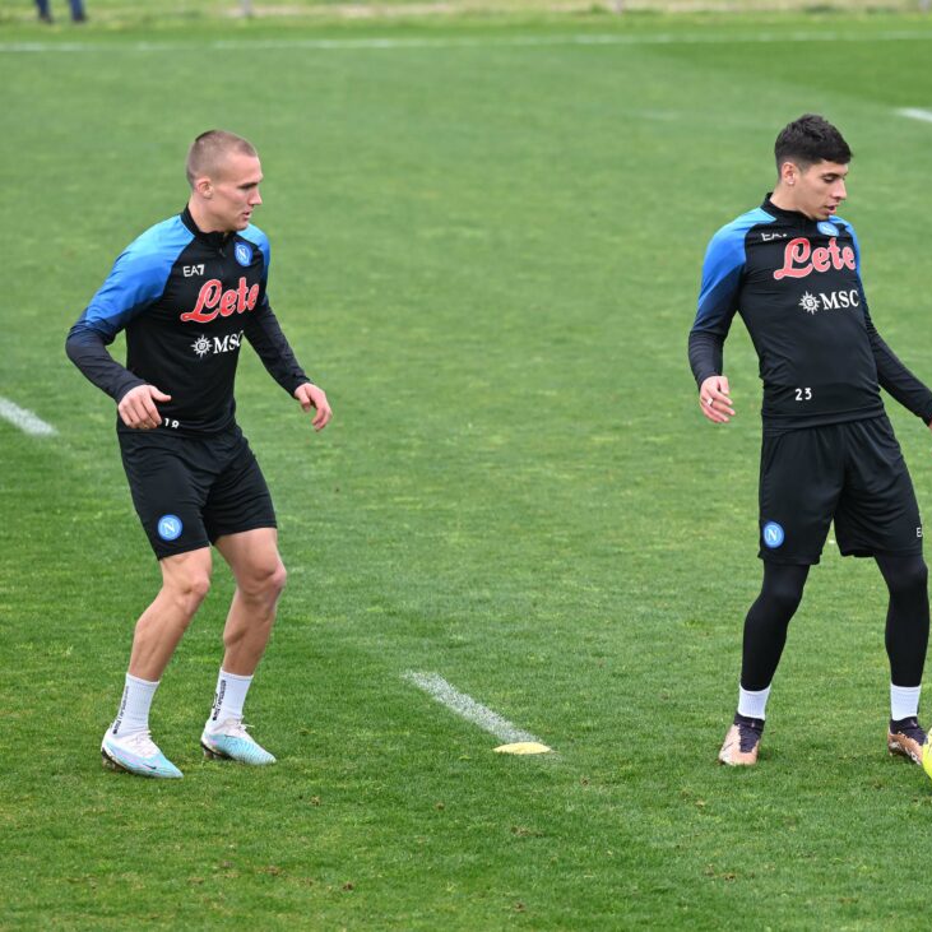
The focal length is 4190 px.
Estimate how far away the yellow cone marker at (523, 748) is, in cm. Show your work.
Edge pixels: (494, 750), (551, 748)
True size across the view ≈ 21.7 cm
Size in the image = √((551 - 494)² + (750 - 748)²) = 57 px
Depth = focal length · true size / size in the image = 4190 · 21.7 / 57 = 1595.1 cm
